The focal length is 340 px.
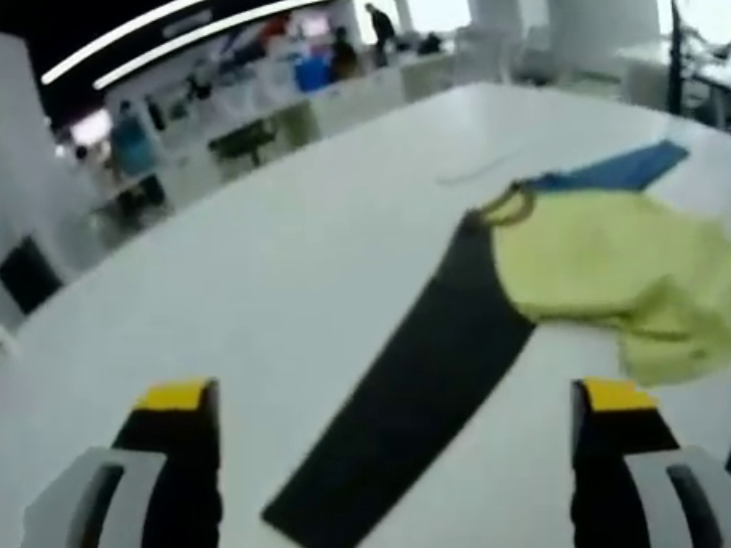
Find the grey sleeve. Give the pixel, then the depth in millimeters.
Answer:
[403, 403], 304 millimeters

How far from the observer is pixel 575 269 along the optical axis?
35.6 centimetres

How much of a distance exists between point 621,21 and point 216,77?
21.744ft

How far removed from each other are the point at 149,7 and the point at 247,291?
5.249 m

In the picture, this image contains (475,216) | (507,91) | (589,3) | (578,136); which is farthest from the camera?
(589,3)

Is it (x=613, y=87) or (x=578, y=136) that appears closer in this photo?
(x=578, y=136)

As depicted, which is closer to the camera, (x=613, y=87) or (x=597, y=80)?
(x=613, y=87)

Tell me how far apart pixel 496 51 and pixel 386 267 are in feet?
9.328

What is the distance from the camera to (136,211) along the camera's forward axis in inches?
118.56

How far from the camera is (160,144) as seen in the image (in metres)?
1.801

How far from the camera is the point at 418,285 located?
42.2 cm

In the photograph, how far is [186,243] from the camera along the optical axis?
71.5cm

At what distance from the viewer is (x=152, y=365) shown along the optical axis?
429mm

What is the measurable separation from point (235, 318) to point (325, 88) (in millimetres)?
2254

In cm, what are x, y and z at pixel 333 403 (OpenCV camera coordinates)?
(-3.3, 13.1, 32.6)

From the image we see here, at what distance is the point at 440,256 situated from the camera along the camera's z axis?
45.2cm

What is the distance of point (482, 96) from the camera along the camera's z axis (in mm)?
1036

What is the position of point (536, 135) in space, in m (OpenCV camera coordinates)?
(0.404, -0.325, 0.684)
